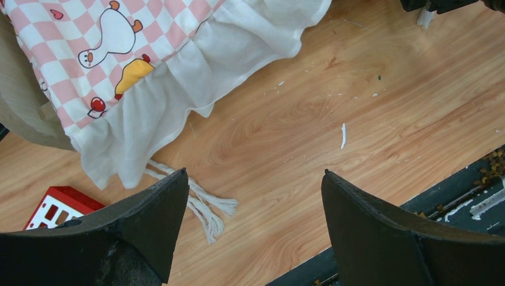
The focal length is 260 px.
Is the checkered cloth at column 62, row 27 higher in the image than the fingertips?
Yes
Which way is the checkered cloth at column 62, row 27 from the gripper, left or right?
Left
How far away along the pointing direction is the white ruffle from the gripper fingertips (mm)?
Around 149 mm
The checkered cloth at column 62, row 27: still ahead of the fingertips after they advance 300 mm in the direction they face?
No
